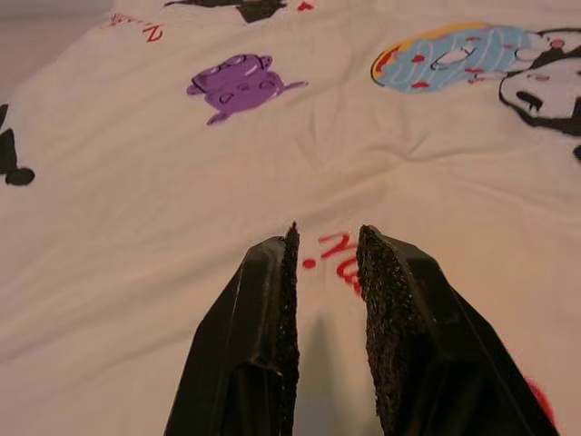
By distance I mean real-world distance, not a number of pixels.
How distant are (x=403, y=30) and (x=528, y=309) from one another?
0.918ft

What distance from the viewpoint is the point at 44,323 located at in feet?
0.559

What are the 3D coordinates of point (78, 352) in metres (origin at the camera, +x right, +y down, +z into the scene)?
(-0.091, 0.059, 0.157)

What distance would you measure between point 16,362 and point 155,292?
0.206 ft

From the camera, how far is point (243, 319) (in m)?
0.067

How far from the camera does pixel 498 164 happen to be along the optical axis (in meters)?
0.197

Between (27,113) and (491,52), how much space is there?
1.282 feet

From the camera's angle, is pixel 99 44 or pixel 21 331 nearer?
pixel 21 331

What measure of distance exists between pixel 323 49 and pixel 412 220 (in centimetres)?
21.5

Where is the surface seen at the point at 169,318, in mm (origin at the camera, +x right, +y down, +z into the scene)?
(-53, 46, 162)

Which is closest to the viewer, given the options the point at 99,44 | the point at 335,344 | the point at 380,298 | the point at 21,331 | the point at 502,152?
the point at 380,298

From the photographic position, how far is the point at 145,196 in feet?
0.739

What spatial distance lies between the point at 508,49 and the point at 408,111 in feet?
0.339

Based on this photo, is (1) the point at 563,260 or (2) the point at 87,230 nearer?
(1) the point at 563,260

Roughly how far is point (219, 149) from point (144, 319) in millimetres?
125

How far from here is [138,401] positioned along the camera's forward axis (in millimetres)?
139

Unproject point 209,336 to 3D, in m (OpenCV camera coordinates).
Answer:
(-0.015, 0.022, 0.067)

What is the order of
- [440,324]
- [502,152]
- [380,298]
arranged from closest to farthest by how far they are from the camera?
[440,324] < [380,298] < [502,152]

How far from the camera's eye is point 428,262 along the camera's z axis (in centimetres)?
7.9

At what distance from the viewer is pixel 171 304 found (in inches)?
6.58

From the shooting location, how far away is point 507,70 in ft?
0.840

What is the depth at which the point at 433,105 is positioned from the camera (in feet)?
0.807

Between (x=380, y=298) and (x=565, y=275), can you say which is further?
(x=565, y=275)
